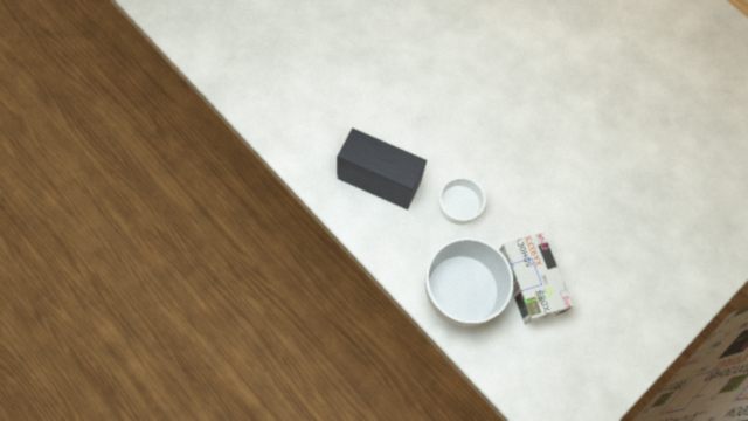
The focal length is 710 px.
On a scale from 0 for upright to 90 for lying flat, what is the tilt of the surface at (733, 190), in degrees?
90 degrees
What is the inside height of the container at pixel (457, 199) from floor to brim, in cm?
2 centimetres
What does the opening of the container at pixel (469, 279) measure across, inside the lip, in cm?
10 centimetres
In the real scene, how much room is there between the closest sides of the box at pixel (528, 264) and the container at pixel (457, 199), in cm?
5 centimetres
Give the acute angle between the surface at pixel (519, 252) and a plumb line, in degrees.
90 degrees
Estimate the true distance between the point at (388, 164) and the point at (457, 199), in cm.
12 centimetres
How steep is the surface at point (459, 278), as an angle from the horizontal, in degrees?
0 degrees
